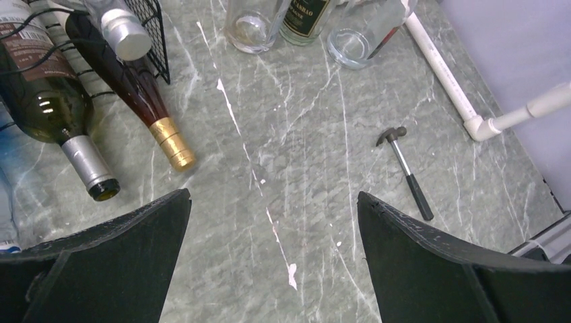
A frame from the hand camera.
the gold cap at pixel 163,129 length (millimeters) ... 67
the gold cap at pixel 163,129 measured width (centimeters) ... 2.6
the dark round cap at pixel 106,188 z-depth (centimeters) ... 29.2
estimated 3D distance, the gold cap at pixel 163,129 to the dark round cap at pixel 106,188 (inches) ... 3.6
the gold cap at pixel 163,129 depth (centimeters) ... 34.2
